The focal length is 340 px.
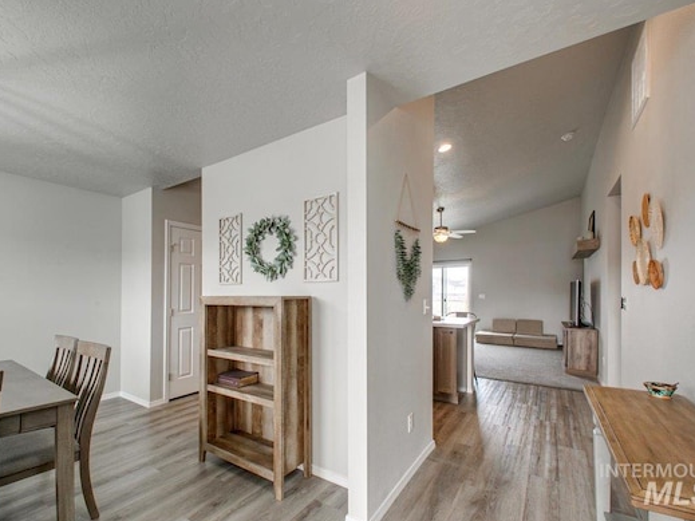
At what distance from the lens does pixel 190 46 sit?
5.36ft

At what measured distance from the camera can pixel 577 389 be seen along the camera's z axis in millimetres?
4558

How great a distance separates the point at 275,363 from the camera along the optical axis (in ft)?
7.11

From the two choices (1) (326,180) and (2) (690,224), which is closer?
(2) (690,224)

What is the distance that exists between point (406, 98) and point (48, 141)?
2.81 metres

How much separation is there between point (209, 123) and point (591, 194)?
6.24 meters

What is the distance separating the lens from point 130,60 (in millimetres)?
1724

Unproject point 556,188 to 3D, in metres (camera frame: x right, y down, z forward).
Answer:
(4.12, -1.44, 6.87)

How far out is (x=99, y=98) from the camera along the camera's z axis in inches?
81.1

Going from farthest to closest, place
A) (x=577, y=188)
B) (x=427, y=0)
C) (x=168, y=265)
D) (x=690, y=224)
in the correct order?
(x=577, y=188) → (x=168, y=265) → (x=690, y=224) → (x=427, y=0)

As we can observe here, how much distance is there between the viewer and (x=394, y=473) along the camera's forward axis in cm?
216

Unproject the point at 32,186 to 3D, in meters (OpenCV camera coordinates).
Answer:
(-3.35, -0.79, 3.49)

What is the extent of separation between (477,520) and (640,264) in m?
1.96

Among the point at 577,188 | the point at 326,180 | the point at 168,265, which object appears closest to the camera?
the point at 326,180

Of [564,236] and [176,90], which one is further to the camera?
[564,236]

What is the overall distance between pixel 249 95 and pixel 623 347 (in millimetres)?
3801

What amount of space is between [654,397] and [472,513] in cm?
116

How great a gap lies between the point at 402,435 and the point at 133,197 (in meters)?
4.02

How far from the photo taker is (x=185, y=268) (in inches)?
165

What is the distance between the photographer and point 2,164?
10.1 ft

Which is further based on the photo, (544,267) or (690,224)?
(544,267)

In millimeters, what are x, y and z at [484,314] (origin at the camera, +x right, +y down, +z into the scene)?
(3586, 1404, 9108)

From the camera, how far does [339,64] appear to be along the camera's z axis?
1.82 metres
